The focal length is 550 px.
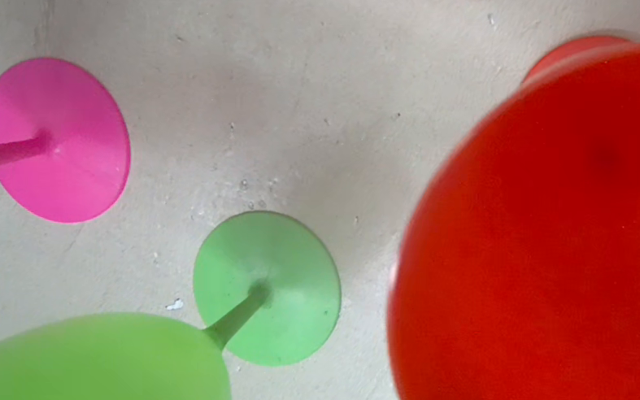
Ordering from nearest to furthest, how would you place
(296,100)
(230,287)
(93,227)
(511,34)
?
(511,34), (296,100), (230,287), (93,227)

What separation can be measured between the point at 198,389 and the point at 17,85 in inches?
7.66

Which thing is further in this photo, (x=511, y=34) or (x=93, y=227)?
(x=93, y=227)

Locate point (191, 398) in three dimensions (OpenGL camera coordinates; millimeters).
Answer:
(-34, -53, -176)

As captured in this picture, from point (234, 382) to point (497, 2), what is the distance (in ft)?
0.73

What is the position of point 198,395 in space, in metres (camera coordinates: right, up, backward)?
(-0.032, -0.053, -0.180)

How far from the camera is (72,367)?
0.16 meters

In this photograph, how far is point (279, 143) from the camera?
0.890 ft

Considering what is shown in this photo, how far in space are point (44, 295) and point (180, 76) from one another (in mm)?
137

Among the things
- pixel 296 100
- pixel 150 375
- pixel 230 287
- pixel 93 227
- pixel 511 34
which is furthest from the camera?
pixel 93 227

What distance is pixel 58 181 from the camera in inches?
12.38

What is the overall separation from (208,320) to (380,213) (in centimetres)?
10.5

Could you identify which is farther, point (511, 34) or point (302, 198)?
point (302, 198)

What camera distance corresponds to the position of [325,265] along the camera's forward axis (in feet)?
0.91

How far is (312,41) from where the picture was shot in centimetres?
25.4

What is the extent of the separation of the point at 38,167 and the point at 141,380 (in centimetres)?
18.2

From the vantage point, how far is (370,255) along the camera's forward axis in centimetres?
26.8

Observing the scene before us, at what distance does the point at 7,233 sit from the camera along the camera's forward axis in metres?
0.34

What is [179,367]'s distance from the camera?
0.18 metres

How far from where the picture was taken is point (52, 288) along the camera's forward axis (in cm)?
33.4

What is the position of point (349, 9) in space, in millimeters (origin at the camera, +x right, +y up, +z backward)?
(15, 79, -245)

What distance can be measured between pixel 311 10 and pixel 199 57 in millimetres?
57
